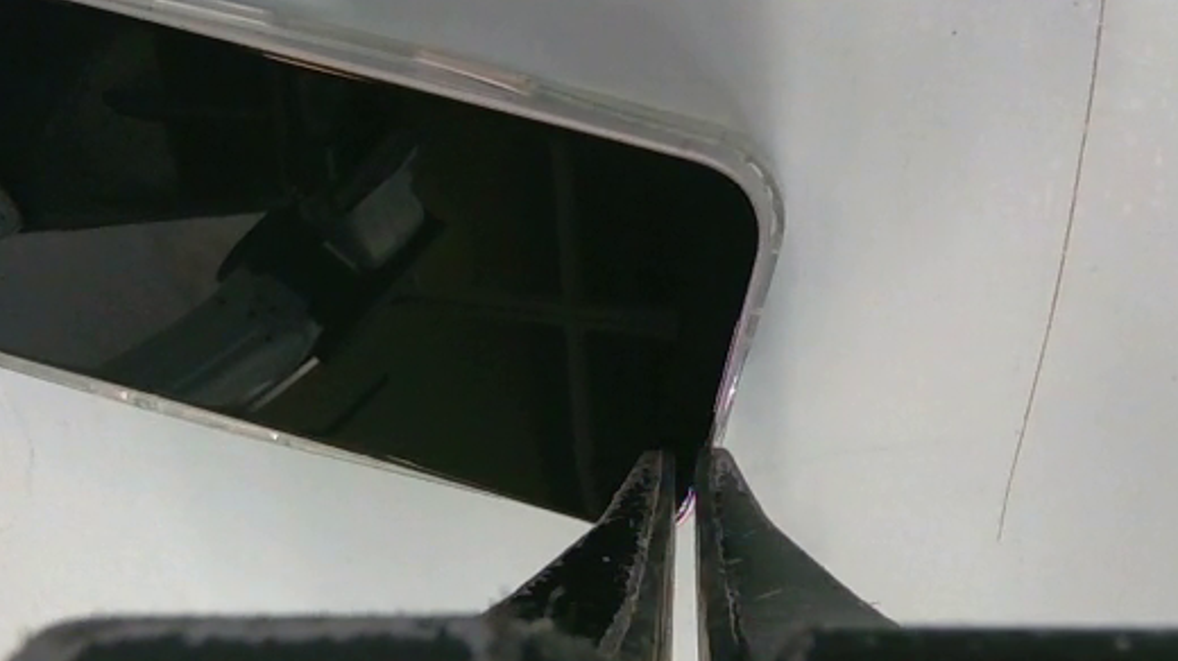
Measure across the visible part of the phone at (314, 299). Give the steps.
Real size ~ 7.7 cm
Edges: (279, 440), (381, 38)
Apparent size = sqrt((381 - 279)**2 + (440 - 38)**2) = 415 px
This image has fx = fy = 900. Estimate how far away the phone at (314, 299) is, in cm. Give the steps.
Distance = focal length * real size / apparent size = 900 * 7.7 / 415 = 16.7 cm
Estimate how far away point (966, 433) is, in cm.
16.6
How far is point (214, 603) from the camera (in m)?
0.207
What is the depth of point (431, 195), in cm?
14.6
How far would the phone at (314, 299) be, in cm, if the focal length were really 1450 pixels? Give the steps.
Distance = focal length * real size / apparent size = 1450 * 7.7 / 415 = 26.9 cm
